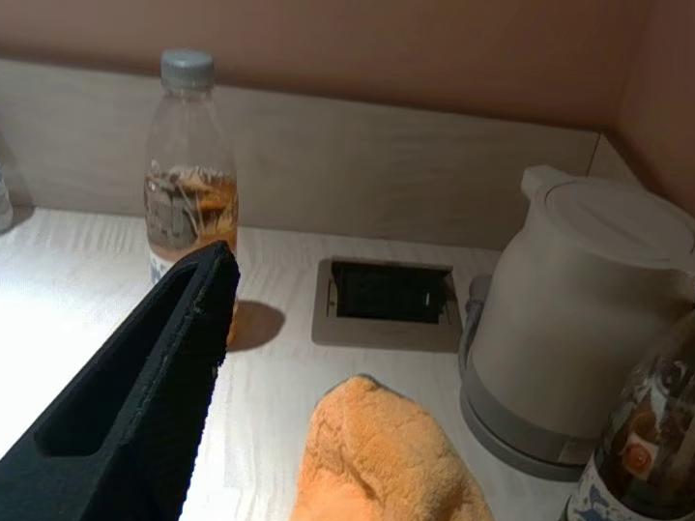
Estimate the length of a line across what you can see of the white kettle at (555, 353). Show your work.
Physical size ≈ 21.3 cm
Opposite edges: (505, 460), (633, 188)
Size in the image = sqrt((633 - 505)^2 + (460 - 188)^2) = 301 px
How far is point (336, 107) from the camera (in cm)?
59.5
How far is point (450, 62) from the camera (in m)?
0.592
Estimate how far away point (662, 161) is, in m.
0.530
